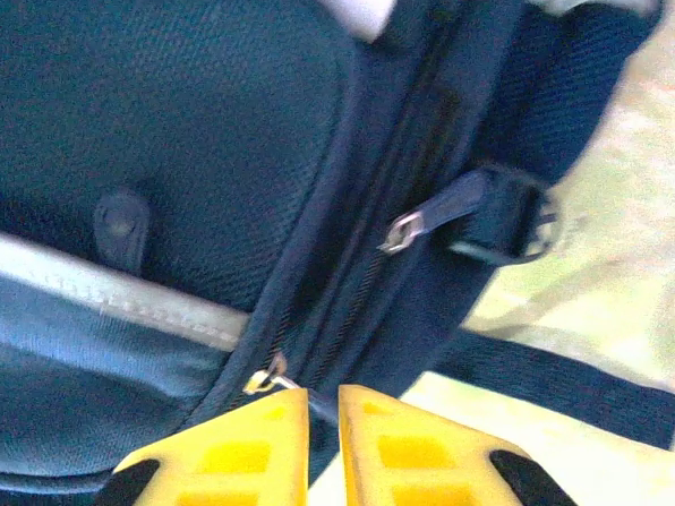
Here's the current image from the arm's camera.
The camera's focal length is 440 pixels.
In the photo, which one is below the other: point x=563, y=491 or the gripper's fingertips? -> point x=563, y=491
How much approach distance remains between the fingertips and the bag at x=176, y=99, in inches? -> 2.0 in
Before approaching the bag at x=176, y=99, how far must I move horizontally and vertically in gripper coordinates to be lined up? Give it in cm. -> 3.8 cm left, 5.6 cm up
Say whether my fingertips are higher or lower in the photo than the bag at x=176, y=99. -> lower
